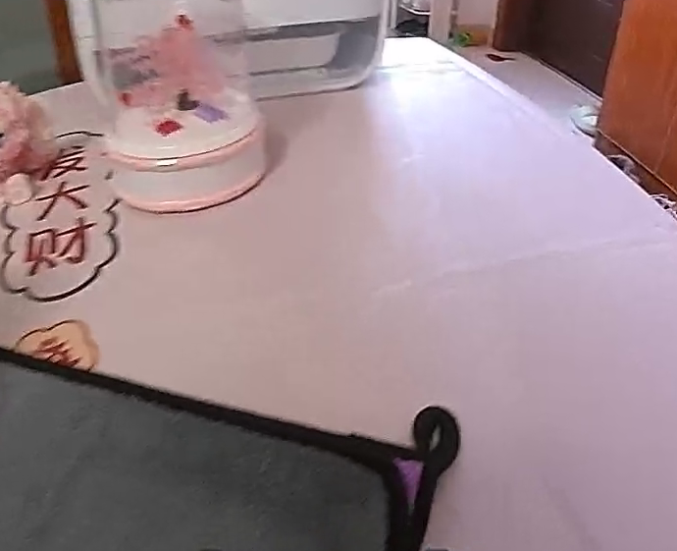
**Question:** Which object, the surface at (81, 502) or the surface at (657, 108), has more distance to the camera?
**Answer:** the surface at (657, 108)

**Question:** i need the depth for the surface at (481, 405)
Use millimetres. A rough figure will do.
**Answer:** 255 mm

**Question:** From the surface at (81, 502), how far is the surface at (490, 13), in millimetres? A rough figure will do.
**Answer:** 3422 mm

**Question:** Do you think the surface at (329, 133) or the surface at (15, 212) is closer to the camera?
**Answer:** the surface at (15, 212)

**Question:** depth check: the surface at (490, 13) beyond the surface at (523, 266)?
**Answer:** yes

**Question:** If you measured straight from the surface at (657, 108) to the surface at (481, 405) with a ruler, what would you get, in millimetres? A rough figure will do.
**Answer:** 1946 mm

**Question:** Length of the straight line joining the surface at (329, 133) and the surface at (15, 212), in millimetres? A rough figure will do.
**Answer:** 237 mm

